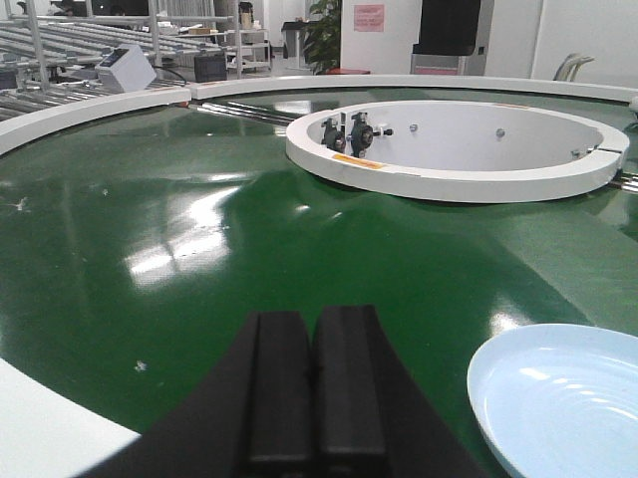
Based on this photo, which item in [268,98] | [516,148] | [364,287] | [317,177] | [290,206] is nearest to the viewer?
[364,287]

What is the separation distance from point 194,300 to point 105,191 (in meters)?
0.339

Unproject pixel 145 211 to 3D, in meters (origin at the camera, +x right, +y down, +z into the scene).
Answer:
(-0.213, -0.009, 0.634)

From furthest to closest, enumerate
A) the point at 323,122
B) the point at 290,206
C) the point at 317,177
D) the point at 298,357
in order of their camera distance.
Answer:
the point at 323,122, the point at 317,177, the point at 290,206, the point at 298,357

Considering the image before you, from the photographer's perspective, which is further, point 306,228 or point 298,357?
point 306,228

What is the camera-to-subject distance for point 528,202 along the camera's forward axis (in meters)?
0.659

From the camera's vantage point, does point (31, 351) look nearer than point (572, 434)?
No

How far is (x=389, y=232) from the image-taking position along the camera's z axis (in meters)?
0.578

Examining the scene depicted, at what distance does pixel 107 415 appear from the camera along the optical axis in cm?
31.7

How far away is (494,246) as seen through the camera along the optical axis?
54.3 cm

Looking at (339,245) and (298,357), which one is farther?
(339,245)

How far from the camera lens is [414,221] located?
609mm

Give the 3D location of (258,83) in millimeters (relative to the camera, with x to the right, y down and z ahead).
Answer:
(-161, -425, 1542)

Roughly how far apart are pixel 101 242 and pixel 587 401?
18.95 inches

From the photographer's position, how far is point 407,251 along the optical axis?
0.534 m

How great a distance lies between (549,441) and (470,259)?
0.792 ft

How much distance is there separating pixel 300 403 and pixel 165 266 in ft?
1.431

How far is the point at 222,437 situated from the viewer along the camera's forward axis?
0.245 feet

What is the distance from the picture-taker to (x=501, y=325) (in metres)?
0.410

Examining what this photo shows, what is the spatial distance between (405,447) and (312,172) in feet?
2.270

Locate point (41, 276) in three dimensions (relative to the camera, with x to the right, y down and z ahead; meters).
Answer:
(-0.261, 0.057, 0.480)

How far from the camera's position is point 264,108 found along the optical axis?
1.301 metres

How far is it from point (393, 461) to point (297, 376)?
27 mm
